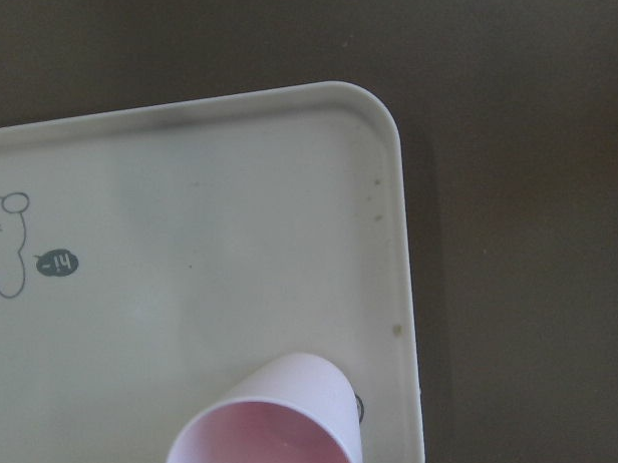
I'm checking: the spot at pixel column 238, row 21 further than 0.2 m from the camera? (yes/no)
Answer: Yes.
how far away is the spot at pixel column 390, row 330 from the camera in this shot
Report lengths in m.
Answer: 0.240
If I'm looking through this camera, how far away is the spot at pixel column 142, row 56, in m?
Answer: 0.258
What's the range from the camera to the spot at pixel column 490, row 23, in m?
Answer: 0.223
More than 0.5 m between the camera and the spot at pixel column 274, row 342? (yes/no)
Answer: No.
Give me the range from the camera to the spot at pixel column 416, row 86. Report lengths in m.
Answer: 0.231
